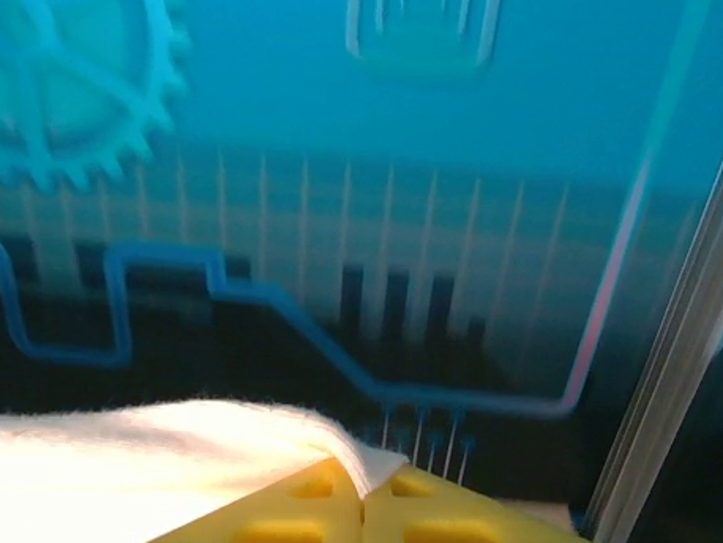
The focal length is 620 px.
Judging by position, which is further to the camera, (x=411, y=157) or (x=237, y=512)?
(x=411, y=157)

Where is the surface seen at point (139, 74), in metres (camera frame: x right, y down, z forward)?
(-0.184, -0.163, 0.505)

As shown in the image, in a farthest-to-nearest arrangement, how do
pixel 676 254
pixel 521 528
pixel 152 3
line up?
pixel 676 254
pixel 152 3
pixel 521 528

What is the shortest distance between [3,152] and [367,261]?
1.125 feet

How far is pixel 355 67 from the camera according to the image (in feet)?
1.61

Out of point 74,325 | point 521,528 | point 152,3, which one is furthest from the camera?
point 74,325

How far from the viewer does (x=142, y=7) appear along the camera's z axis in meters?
0.48

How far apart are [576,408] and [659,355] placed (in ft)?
0.33

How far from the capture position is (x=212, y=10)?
1.561ft

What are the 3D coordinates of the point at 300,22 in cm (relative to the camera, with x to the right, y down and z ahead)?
(-4.7, -19.4, 47.6)

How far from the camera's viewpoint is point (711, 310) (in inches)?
21.28

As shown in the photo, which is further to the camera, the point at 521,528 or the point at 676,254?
the point at 676,254

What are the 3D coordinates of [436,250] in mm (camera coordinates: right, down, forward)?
(68, -20, 567)

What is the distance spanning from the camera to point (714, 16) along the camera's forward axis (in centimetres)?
45.0

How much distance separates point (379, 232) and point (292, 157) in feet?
0.34

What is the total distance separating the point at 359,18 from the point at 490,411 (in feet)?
1.36

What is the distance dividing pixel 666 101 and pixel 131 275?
0.50 meters

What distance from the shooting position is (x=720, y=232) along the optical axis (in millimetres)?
518

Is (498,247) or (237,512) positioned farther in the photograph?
(498,247)

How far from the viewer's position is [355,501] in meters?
0.08

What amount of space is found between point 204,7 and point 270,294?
0.26 meters

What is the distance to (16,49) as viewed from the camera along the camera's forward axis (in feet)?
1.64

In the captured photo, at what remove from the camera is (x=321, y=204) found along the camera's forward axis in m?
0.55
